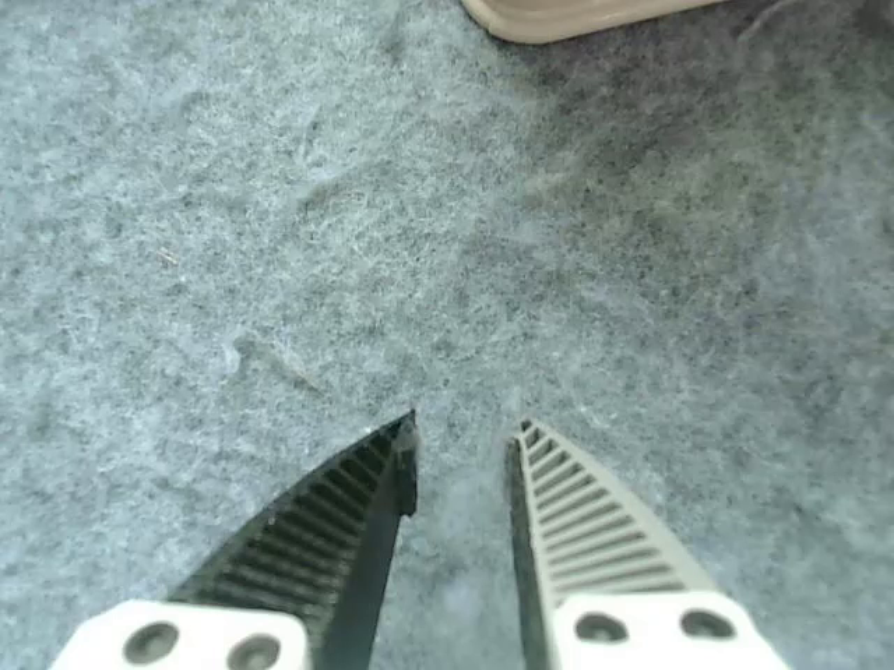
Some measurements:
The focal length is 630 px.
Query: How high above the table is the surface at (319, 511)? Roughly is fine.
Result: Approx. 4 cm.
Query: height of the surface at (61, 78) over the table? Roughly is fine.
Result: Approx. 0 cm.
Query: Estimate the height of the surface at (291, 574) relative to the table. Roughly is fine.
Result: Approx. 5 cm.
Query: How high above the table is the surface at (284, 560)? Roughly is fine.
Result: Approx. 5 cm.
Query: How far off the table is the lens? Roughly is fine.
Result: Approx. 14 cm.
